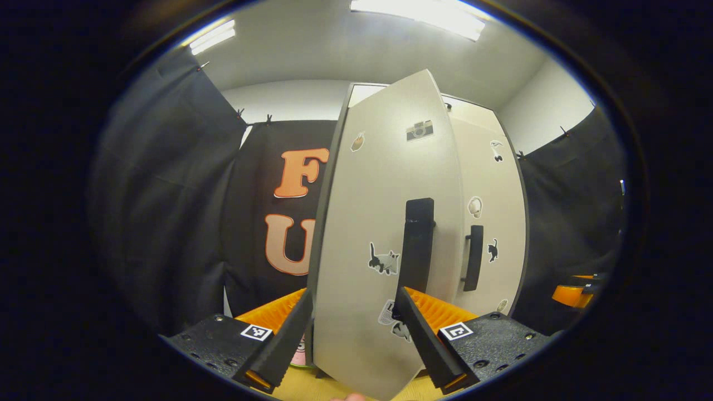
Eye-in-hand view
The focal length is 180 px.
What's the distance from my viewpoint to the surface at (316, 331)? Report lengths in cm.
25.2

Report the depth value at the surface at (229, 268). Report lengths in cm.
65.8

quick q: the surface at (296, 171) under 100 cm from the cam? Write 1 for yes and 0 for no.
1

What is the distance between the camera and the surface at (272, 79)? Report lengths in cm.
148.2

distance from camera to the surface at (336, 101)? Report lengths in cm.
137.8

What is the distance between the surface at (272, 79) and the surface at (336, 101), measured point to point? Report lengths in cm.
105.8

